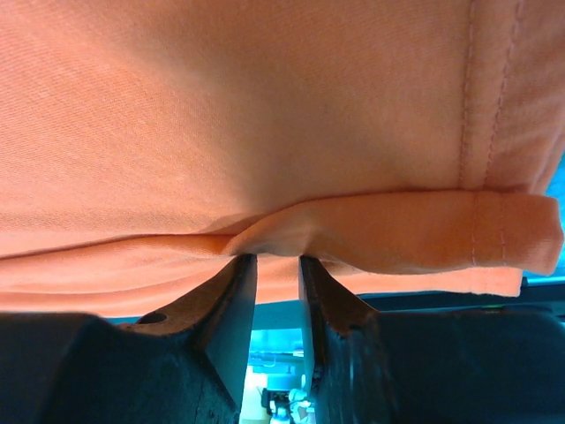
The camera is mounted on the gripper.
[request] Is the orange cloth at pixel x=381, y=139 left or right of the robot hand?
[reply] right
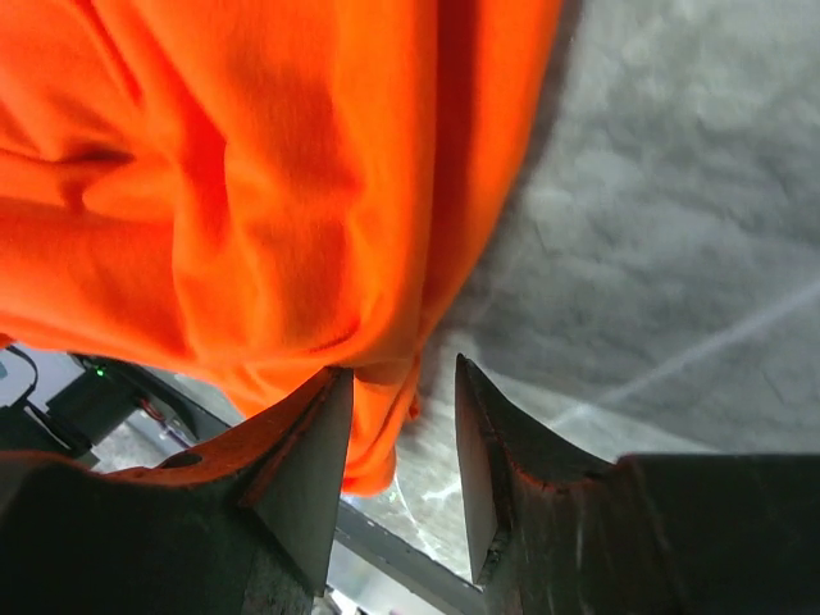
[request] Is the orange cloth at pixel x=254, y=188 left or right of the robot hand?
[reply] left
